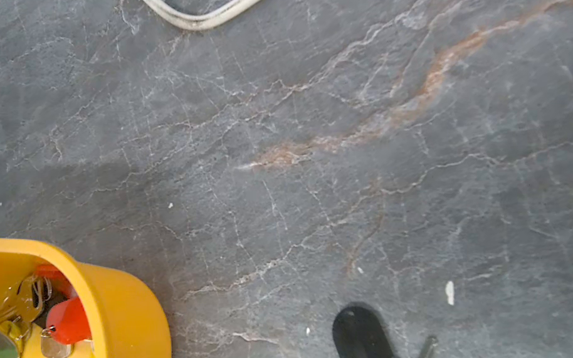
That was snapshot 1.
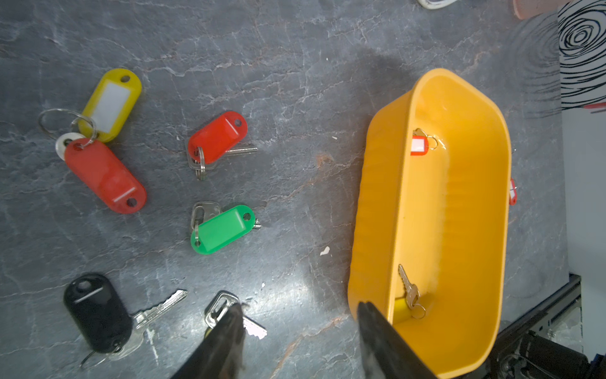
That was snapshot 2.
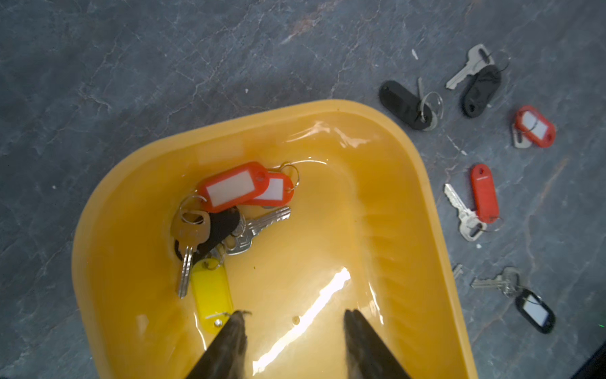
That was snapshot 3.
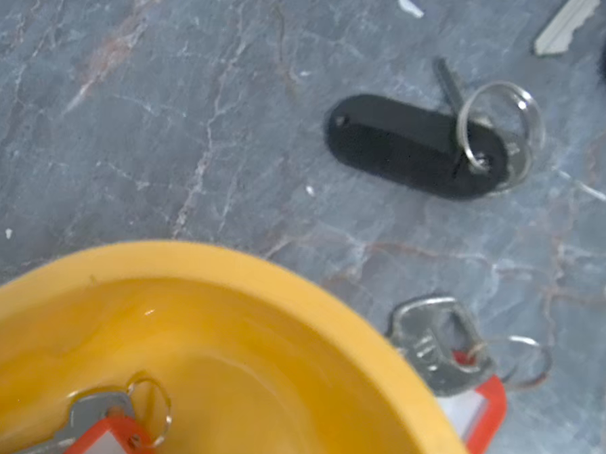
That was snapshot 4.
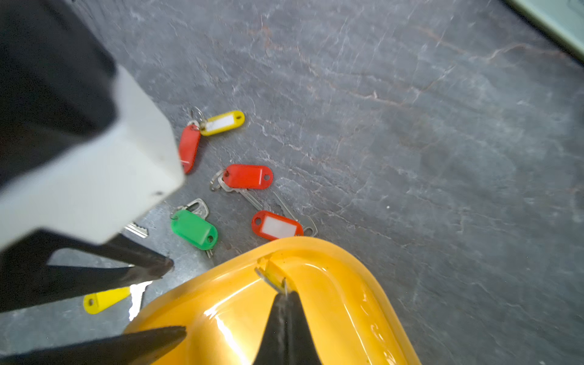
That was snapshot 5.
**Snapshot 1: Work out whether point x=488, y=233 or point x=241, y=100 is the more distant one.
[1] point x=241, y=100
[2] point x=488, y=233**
1

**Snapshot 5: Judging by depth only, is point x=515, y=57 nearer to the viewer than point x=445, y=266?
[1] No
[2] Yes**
1

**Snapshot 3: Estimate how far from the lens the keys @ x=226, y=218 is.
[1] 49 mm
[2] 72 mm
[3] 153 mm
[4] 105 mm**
3

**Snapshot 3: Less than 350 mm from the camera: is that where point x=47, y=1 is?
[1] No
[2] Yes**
2

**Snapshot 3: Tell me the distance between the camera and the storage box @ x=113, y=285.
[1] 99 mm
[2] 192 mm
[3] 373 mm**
1

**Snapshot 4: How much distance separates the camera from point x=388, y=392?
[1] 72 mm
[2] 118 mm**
1

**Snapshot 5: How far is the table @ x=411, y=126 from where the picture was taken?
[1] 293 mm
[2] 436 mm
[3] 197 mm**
3

